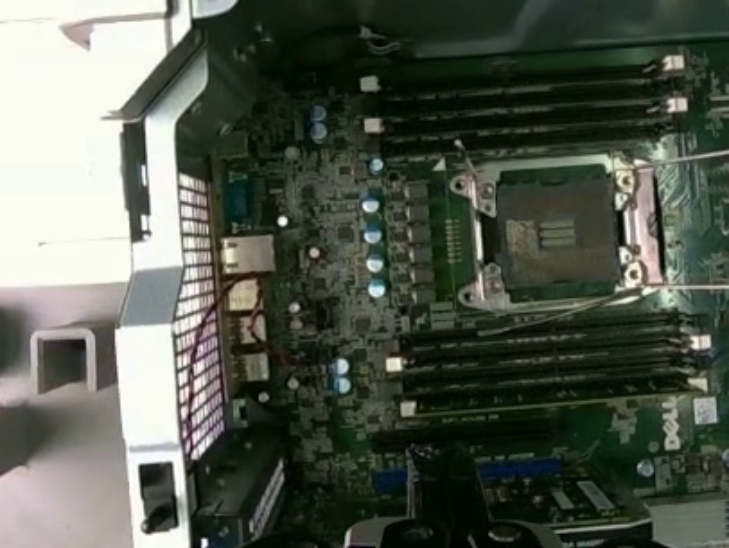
Q1. Give the depth of point (456,90) relative to the camera. Use centimetres. Format: JSON
A1. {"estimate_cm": 34.9}

Q2. Point (614,428) — depth (centimetres)? Format: JSON
A2. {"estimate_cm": 35.3}

Q3. How far off is point (252,263) from whoever took this picture (centimetres)? Format: JSON
A3. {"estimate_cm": 32.7}

